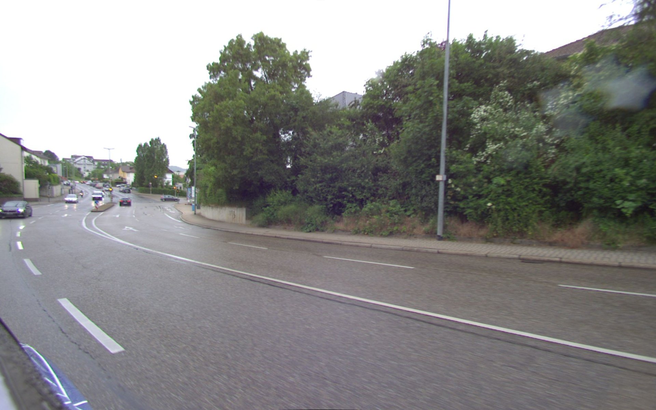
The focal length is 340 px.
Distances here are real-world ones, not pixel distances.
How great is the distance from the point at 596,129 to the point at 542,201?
2741mm

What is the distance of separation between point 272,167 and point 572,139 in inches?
592

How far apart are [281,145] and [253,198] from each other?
5.28 metres

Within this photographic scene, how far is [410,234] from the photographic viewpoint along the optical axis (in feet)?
45.8

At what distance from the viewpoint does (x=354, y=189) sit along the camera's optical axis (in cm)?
1702

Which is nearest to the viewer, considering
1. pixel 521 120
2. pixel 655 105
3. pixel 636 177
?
pixel 636 177

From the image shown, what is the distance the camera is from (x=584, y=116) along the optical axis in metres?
11.2

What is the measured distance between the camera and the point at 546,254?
971 centimetres

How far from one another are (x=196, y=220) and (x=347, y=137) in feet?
79.1

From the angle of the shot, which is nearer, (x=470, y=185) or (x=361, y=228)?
(x=470, y=185)

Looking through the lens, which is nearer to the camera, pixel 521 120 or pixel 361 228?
pixel 521 120

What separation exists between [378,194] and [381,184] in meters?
1.13

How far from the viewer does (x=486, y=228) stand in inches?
484

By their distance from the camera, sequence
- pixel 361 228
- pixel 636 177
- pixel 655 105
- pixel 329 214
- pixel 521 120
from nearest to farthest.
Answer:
pixel 636 177 → pixel 655 105 → pixel 521 120 → pixel 361 228 → pixel 329 214

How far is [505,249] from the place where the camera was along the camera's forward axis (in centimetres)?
1066

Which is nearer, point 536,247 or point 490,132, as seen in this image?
point 536,247

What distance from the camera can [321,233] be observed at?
17.6 m

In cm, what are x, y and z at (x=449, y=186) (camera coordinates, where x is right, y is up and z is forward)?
(484, 67, 1301)

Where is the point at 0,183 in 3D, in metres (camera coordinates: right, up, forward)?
(-49.49, 2.97, 52.28)

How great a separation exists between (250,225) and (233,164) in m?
4.84

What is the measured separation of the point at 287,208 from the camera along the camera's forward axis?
65.2 feet

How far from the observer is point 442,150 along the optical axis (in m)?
13.1

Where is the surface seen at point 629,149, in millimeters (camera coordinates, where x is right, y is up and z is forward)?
(8932, 1529, 9934)
